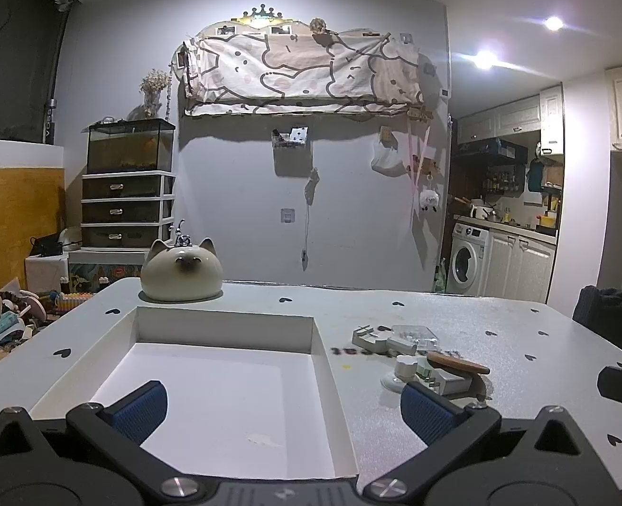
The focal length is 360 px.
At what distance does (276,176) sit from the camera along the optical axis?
4.585 ft

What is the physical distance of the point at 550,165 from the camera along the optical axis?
2.385 m

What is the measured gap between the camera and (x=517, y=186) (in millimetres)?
2967

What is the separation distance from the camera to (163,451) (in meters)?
0.258

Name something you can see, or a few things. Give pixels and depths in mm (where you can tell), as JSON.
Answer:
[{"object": "ceramic cat-shaped pot", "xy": [181, 271], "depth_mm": 663}, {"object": "round wooden disc", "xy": [458, 362], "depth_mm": 423}, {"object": "shallow white box", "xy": [335, 383], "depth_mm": 332}, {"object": "clear plastic case", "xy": [415, 333]}]

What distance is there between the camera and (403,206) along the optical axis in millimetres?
1448

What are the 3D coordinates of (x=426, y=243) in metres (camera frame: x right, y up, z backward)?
(0.499, 0.050, -1.484)

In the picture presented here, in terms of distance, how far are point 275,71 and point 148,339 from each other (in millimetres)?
1184

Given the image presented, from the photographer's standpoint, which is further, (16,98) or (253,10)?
(253,10)

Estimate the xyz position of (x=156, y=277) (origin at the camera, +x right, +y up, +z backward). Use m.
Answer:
(-0.305, -0.043, -0.656)

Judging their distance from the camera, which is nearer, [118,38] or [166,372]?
[166,372]

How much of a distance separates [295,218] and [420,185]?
540mm

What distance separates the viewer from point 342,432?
0.878 ft

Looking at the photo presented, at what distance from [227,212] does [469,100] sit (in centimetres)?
245.8

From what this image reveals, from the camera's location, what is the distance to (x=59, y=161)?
4.123ft

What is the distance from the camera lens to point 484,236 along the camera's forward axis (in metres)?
2.846

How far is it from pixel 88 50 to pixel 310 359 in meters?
1.673

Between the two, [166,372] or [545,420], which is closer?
[545,420]
